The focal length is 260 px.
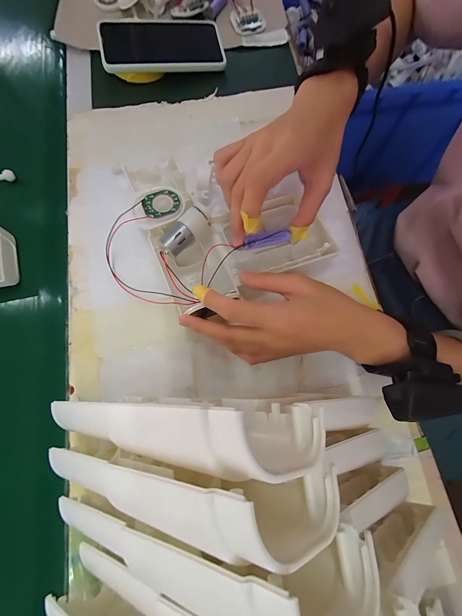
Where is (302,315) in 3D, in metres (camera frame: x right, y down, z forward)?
(0.058, 0.006, 0.211)

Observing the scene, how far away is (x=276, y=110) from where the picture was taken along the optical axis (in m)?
0.36

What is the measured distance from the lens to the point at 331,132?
0.709 feet

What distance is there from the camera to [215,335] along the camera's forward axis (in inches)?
8.90

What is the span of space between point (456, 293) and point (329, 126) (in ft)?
0.86

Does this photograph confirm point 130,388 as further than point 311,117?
Yes

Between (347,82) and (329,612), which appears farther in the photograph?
(347,82)

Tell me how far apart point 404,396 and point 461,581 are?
177 millimetres

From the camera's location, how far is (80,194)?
325 millimetres

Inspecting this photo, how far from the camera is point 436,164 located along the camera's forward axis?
1.948ft

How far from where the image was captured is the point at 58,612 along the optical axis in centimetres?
16.9

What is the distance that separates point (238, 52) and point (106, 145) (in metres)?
0.25

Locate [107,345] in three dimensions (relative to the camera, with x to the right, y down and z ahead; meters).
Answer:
(-0.129, 0.039, 0.272)

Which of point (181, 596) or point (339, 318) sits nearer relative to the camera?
point (181, 596)

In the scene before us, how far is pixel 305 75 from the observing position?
0.776ft

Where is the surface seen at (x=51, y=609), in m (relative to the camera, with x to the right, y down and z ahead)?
(-0.119, 0.200, 0.172)

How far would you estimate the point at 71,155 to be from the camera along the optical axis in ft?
1.12

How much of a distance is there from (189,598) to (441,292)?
389 mm

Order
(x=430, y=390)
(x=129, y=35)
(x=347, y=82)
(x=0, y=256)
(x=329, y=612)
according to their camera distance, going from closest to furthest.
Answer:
(x=329, y=612), (x=430, y=390), (x=347, y=82), (x=0, y=256), (x=129, y=35)

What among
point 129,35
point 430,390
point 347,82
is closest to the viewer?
point 430,390

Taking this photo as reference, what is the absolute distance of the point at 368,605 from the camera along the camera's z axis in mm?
104

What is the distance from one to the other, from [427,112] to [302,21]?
29.8 cm

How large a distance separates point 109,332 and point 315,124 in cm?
27.1
